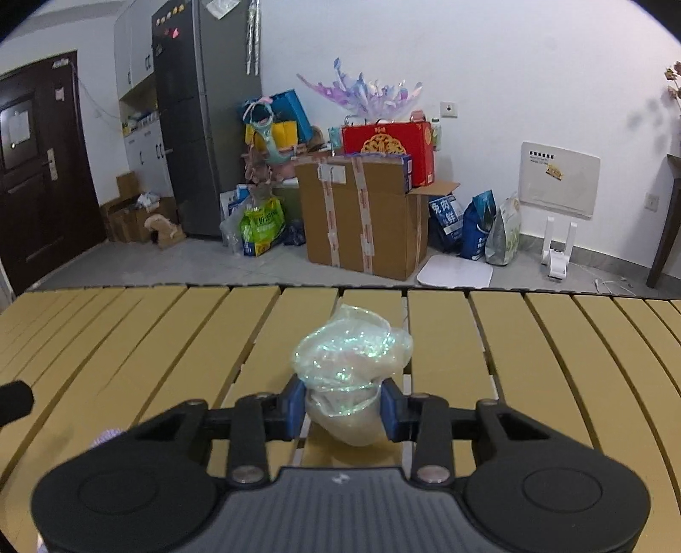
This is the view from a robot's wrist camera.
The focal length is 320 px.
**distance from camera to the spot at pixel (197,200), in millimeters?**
Looking through the camera, the spot at pixel (197,200) is about 1865 mm away.

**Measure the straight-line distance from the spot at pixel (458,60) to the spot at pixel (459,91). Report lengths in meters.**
As the crow flies, the spot at pixel (458,60) to the spot at pixel (459,91) is 0.184 m.

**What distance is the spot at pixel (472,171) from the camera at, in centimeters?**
Measured from the camera, the spot at pixel (472,171) is 147.3 cm away.

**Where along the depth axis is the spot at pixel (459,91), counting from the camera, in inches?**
From the lens, the spot at pixel (459,91) is about 50.3 in away.

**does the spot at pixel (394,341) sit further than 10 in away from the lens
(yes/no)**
No

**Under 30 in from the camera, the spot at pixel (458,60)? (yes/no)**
No

